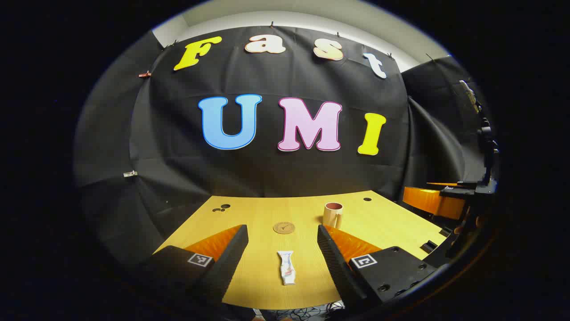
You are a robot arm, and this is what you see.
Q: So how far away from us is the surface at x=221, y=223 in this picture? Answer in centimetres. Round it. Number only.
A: 53
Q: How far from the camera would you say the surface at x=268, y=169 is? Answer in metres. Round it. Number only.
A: 0.79
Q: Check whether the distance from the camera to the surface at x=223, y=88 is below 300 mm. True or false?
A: False
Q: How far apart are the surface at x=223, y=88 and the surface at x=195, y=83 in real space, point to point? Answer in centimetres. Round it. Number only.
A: 19
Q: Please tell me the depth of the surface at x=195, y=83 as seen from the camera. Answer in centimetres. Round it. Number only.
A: 55
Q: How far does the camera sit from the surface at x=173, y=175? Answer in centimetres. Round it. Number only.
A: 66
